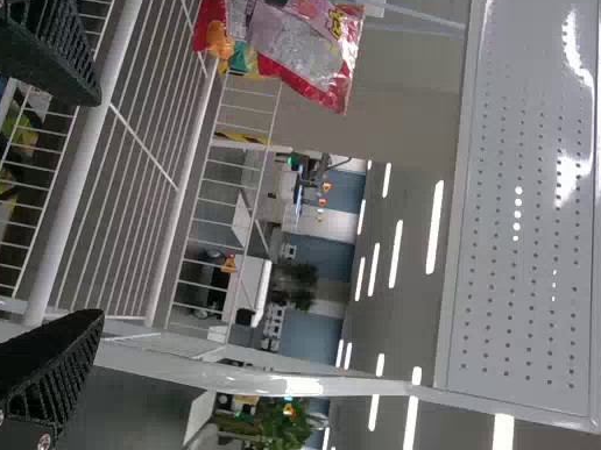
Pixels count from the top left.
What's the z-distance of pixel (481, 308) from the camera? around 56cm
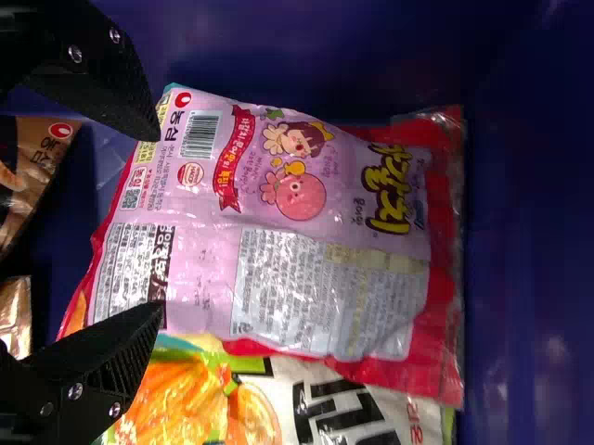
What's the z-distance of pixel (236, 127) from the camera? around 22cm
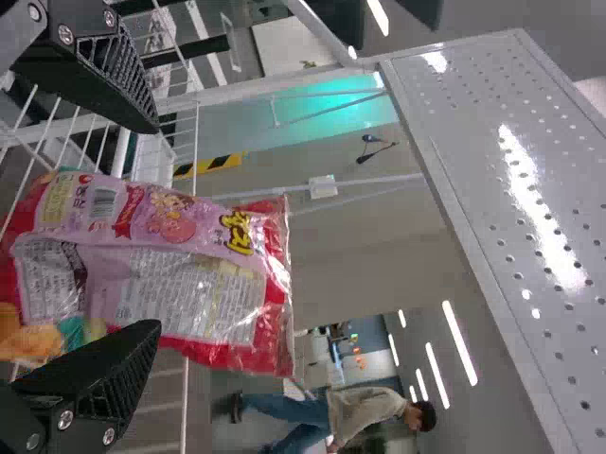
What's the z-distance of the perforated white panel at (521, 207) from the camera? around 34cm
